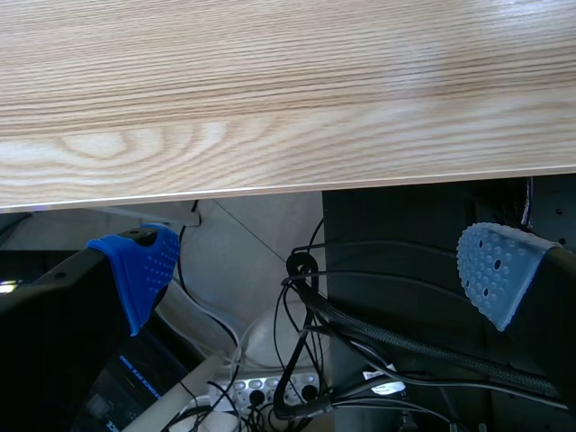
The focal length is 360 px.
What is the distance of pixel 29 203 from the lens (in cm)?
17.9

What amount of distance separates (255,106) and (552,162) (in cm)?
13.4

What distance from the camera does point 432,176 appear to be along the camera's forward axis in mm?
157

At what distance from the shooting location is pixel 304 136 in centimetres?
16.5

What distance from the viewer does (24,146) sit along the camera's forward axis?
18.2 cm

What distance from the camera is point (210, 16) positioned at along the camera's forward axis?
17.5cm

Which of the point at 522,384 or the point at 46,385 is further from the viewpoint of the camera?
the point at 522,384

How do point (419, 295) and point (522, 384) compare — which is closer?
point (522, 384)

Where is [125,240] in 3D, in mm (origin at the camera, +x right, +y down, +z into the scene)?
(-41, 4, 88)

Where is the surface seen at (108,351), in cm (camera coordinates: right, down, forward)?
(-4.3, 3.0, 8.3)

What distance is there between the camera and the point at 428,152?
15.7cm

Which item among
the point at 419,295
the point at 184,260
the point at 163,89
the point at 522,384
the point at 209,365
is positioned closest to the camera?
the point at 163,89

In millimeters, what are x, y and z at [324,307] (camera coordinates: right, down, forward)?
(37, 91, 387)

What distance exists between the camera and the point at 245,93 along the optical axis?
0.170m

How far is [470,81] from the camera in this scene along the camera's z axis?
157 mm

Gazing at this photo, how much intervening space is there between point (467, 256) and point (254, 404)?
3.010ft

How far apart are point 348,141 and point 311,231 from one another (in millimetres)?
781

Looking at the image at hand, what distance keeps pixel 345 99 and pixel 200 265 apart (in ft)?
2.874

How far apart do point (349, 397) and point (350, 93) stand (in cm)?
31.8

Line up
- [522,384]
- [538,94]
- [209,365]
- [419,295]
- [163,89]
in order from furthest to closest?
[209,365], [419,295], [522,384], [163,89], [538,94]

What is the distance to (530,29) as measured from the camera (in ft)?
0.510

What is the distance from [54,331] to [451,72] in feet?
0.570
